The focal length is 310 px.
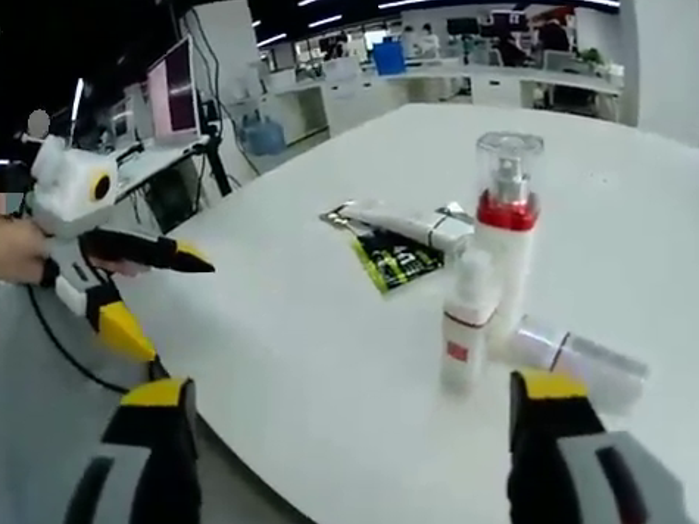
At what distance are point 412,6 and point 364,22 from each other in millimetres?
960

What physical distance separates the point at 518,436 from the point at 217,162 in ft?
2.861

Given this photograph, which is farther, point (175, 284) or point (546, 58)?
point (546, 58)

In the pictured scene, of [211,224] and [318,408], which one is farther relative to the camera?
[211,224]

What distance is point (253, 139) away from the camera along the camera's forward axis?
334.4 centimetres

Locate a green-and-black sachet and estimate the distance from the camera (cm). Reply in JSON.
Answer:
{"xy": [396, 261], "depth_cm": 34.2}

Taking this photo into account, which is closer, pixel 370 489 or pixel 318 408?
pixel 370 489

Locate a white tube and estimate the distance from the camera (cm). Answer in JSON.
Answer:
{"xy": [406, 225], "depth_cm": 35.4}

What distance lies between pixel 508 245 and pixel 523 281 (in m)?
0.036

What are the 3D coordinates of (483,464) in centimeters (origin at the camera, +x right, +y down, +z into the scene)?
(8.7, 13.5, 15.7)

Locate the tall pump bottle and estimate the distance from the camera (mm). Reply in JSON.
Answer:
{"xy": [506, 236], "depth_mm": 163}

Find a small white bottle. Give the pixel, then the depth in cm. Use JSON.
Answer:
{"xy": [468, 324], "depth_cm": 16.1}

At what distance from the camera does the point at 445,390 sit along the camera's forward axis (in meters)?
0.211

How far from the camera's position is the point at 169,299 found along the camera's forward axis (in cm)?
36.8

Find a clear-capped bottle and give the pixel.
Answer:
(576, 358)

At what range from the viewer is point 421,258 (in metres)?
0.335

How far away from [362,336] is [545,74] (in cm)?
288.1

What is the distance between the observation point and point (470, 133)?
26.83 inches

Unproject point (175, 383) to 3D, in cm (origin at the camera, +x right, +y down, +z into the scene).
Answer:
(-6.1, 4.4, 9.1)

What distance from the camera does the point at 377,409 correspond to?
0.211 meters

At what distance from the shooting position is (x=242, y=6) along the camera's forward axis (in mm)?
3398

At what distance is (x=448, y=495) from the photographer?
0.147 metres
